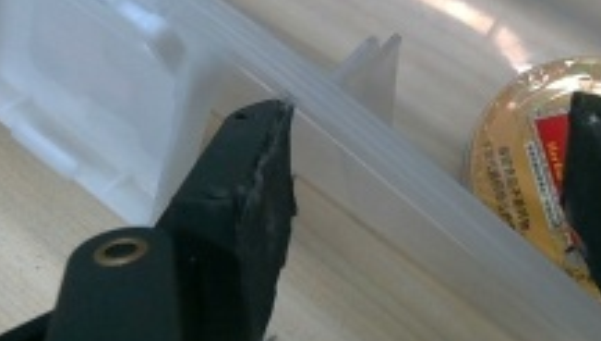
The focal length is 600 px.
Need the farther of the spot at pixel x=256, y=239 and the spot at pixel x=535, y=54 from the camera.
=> The spot at pixel x=535, y=54.
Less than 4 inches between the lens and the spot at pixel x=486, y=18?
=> No.
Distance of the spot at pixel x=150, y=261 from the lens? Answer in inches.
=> 2.7 inches.
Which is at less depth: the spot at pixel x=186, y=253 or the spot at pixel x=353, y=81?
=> The spot at pixel x=186, y=253.
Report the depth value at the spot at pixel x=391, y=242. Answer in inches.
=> 7.4 inches.
